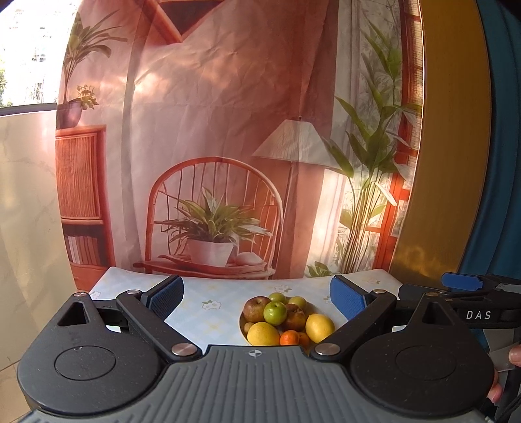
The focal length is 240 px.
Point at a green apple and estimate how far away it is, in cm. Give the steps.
Location: (275, 312)
Edges: (263, 313), (287, 313)
Size in pixels = 287 - 263 = 24 px
Actual size ≈ 4.4 cm
Depth = focal length * actual size / size in pixels = 240 * 4.4 / 24 = 44.0 cm
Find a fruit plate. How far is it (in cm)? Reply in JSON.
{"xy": [312, 306], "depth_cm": 52.4}
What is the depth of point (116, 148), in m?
0.58
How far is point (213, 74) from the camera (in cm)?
55.8
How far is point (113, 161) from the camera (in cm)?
58.8
